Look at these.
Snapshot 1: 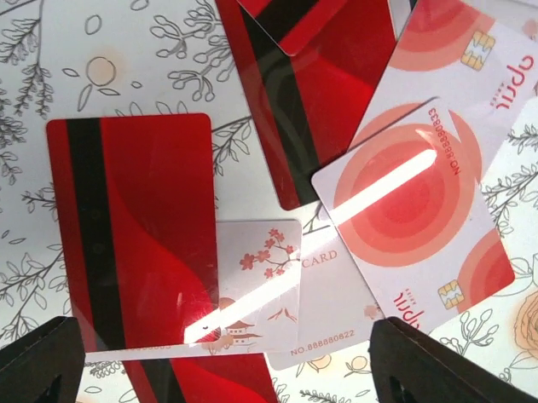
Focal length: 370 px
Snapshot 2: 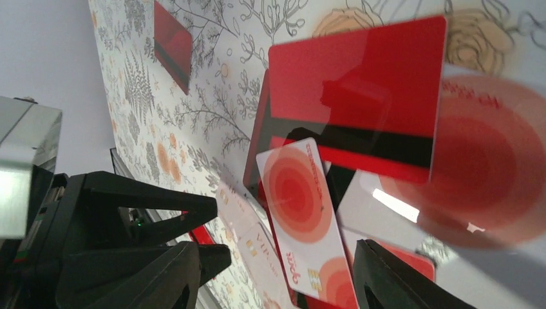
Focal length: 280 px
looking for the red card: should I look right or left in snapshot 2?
Right

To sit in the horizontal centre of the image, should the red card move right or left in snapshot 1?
Right

